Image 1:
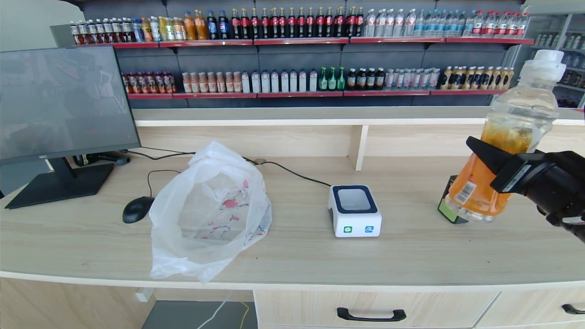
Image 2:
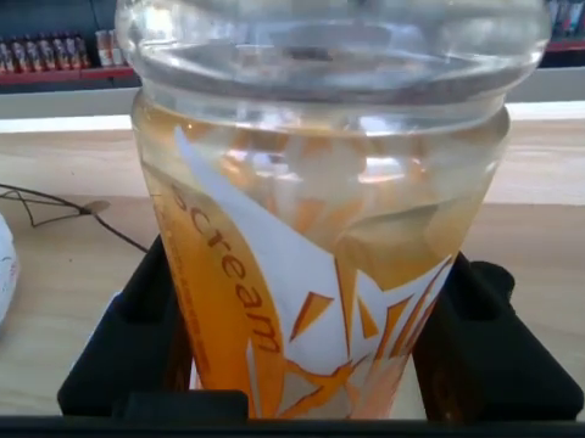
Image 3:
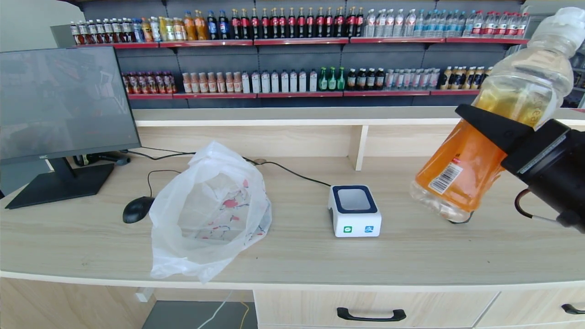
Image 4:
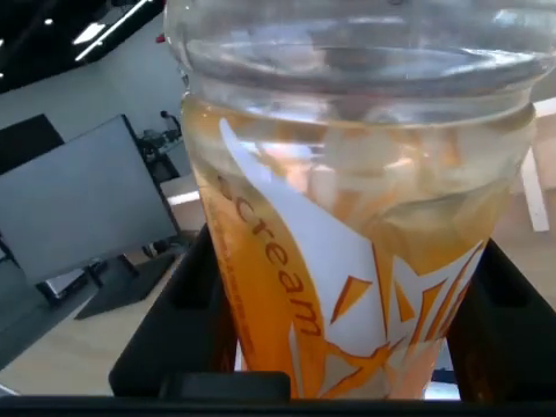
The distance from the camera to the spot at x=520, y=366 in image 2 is 7.2 cm.
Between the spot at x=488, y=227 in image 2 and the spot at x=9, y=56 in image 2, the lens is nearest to the spot at x=488, y=227 in image 2.
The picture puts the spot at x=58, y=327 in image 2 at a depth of 41.2 cm.
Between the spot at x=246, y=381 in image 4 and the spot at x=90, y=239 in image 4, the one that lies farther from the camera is the spot at x=90, y=239 in image 4.
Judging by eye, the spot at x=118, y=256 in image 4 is 94.5 cm from the camera.
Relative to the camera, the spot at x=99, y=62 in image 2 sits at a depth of 183.9 cm.
